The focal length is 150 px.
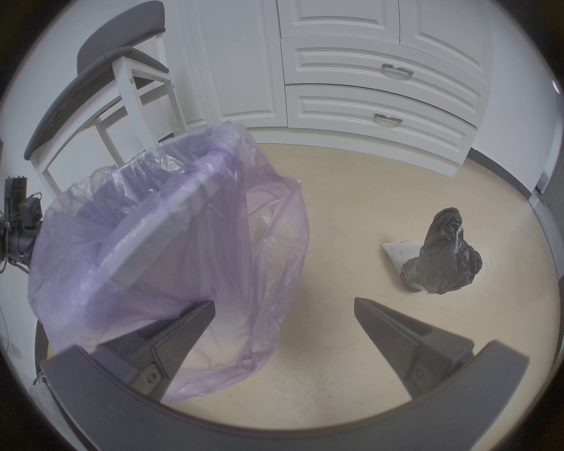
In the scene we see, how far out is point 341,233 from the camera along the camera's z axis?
33.1cm

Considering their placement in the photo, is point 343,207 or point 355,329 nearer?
point 355,329

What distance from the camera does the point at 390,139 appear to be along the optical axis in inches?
18.70

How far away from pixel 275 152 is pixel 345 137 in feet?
0.996

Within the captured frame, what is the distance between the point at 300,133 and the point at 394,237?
55.8cm

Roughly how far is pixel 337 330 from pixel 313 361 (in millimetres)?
63

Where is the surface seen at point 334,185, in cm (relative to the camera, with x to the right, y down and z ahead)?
(16.0, -12.4, 44.2)

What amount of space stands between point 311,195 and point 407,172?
0.431m

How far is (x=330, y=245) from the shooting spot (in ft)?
1.030

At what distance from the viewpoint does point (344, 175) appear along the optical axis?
0.473 metres

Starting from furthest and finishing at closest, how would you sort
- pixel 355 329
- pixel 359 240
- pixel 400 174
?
1. pixel 400 174
2. pixel 359 240
3. pixel 355 329

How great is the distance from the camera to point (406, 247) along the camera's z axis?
0.762 feet

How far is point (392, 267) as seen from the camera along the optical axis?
0.263 metres

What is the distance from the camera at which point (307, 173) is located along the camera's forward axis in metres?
0.495

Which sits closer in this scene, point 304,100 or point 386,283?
point 386,283

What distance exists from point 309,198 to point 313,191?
0.112ft

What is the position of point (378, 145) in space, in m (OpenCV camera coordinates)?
(0.395, -0.331, 0.519)

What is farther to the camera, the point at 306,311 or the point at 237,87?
the point at 237,87

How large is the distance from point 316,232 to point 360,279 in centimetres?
13.7

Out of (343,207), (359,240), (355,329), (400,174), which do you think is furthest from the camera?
(400,174)

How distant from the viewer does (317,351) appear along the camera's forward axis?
193mm

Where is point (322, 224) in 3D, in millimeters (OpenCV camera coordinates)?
(96, -3, 351)

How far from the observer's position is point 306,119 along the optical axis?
54.5 cm
